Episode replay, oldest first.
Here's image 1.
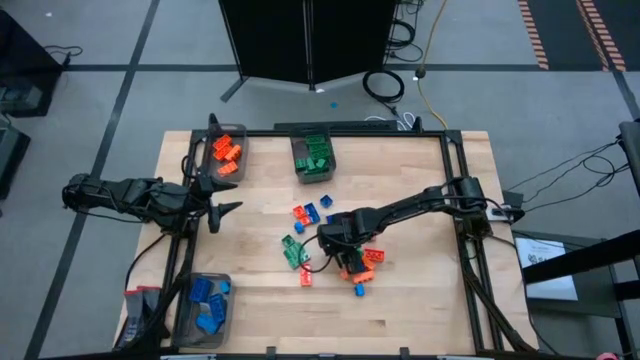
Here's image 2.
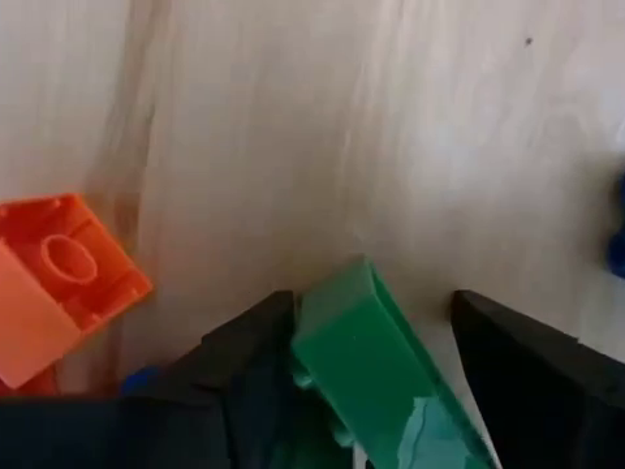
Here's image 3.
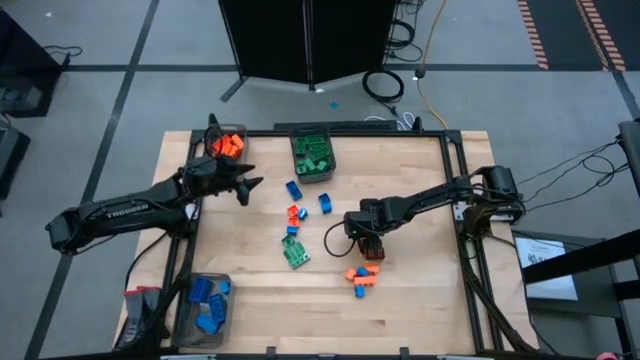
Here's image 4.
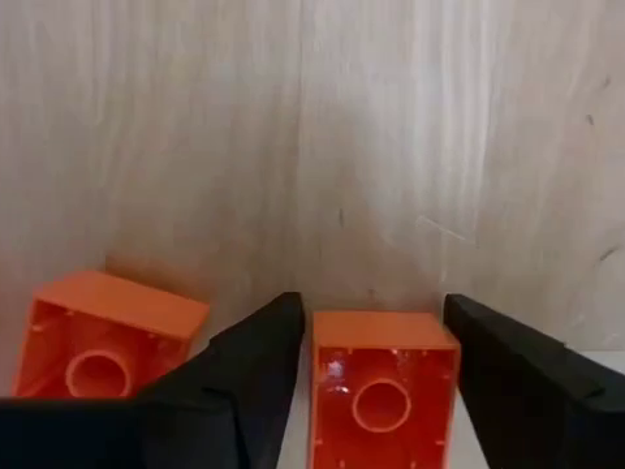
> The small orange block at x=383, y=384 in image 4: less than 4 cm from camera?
No
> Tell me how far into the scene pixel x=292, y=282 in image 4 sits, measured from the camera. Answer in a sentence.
The depth is 11 cm.
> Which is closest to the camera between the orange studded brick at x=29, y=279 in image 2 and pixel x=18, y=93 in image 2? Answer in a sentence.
It's the orange studded brick at x=29, y=279 in image 2.
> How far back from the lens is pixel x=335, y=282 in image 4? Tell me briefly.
About 11 cm from the camera.
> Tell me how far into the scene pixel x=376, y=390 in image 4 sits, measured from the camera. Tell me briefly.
Approximately 9 cm.
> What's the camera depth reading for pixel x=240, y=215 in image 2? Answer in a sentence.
I'd estimate 11 cm.
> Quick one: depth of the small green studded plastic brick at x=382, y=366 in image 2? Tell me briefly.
8 cm from the camera.
